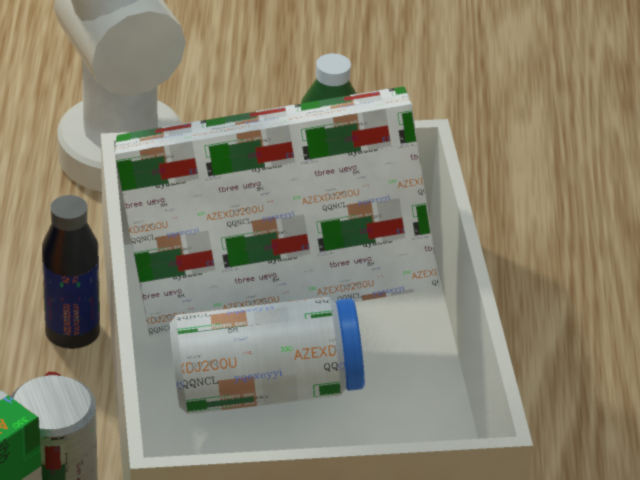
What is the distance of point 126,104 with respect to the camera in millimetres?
2213

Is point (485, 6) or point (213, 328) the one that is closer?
point (213, 328)

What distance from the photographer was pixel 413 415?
2.046m

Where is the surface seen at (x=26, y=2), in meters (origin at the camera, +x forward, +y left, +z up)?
(2.476, 0.292, 0.236)

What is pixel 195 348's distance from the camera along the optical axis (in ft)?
6.379

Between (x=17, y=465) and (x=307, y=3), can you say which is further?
(x=307, y=3)

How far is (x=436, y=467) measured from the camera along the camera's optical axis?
1862 mm

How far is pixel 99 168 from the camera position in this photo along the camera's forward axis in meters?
2.231

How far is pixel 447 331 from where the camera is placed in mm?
2126

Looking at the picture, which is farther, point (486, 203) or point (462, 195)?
point (486, 203)

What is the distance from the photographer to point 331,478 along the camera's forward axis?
73.06 inches

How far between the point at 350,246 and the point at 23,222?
346 millimetres

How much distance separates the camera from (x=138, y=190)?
200.3 centimetres

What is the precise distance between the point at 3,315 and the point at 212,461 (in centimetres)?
36.1

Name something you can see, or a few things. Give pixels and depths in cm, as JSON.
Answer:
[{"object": "jar", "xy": [266, 354], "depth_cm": 194.4}, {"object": "box", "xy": [278, 207], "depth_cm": 201.4}]

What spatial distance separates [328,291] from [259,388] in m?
0.125

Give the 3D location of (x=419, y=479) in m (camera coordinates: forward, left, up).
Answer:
(1.868, -0.075, -0.179)

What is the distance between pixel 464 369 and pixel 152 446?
0.889ft
